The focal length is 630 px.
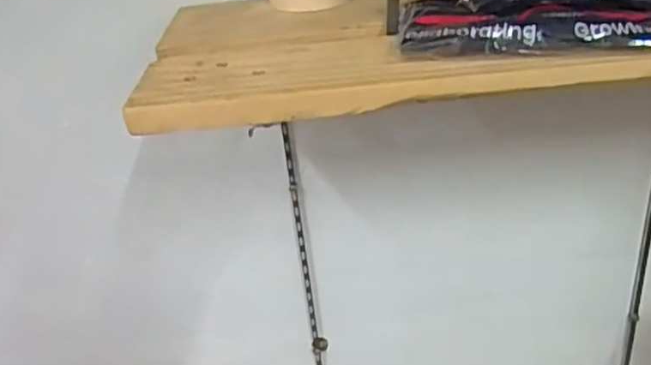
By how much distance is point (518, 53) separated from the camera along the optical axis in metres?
0.457

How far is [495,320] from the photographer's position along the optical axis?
3.550 feet

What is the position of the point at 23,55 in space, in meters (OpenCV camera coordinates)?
(-0.361, -0.152, 0.754)

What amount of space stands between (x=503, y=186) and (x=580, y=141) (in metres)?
0.132

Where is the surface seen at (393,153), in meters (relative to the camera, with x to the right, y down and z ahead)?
(0.098, -0.042, 0.909)

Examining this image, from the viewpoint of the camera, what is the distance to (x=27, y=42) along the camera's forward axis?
0.744 meters

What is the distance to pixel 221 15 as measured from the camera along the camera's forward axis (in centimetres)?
65.3

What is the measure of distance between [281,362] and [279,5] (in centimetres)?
60.7

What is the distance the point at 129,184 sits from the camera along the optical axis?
0.858 meters

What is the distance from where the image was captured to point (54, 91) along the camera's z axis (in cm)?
77.5

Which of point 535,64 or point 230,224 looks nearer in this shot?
point 535,64

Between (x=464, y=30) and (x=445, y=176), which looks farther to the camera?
(x=445, y=176)

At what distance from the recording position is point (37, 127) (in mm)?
808

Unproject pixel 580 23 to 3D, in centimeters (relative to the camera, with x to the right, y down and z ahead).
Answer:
(18.3, -11.5, 44.9)

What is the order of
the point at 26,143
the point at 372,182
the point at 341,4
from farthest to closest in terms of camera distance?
the point at 372,182
the point at 26,143
the point at 341,4

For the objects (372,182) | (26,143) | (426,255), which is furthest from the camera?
(426,255)

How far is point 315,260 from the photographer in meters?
0.948

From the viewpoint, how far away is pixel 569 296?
3.380 feet

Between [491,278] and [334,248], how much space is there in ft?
0.917

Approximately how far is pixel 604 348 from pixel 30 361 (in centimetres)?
96.4

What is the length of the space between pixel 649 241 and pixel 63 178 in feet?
2.744

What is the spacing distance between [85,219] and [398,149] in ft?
1.503
